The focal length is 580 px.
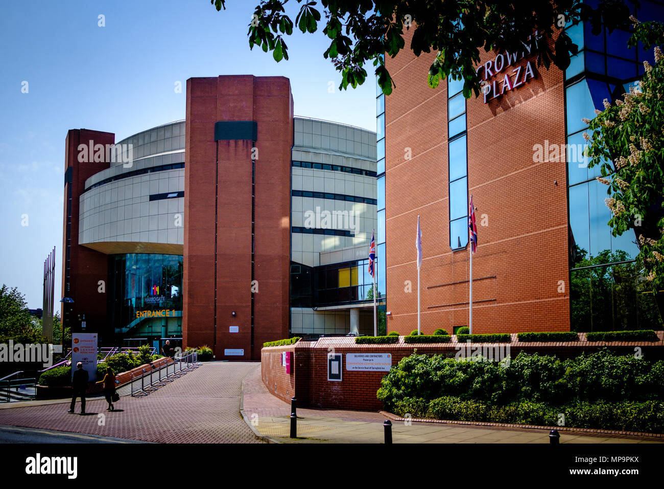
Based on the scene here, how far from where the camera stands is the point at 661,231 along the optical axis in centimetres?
1470

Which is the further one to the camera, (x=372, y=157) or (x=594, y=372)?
(x=372, y=157)

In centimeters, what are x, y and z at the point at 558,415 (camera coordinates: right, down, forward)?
(570, 430, 1450)

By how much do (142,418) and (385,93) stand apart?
1454cm

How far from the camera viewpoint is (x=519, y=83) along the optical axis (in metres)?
23.0

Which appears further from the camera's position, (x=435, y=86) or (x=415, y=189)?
(x=415, y=189)

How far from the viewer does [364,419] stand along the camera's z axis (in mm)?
17641

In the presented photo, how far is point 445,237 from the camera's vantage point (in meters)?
26.8

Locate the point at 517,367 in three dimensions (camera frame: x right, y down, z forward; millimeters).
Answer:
(5242, 3468, 16281)

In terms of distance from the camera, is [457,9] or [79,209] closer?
[457,9]

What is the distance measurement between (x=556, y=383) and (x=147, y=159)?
161 feet

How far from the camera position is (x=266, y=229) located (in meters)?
51.3

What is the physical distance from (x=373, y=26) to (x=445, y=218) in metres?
20.0

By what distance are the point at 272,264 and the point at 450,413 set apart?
35.7m

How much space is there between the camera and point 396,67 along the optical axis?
3195 centimetres

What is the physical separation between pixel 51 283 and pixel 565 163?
2220 inches

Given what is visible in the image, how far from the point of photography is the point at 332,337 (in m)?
22.5

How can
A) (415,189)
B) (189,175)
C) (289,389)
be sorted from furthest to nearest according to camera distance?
(189,175) > (415,189) > (289,389)

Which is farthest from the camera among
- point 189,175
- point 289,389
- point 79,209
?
point 79,209

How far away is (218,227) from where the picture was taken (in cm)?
5088

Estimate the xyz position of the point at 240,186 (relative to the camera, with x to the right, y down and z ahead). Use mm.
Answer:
(-8107, -5110, 51281)

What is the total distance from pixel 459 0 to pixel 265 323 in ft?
144

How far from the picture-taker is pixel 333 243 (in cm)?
5469
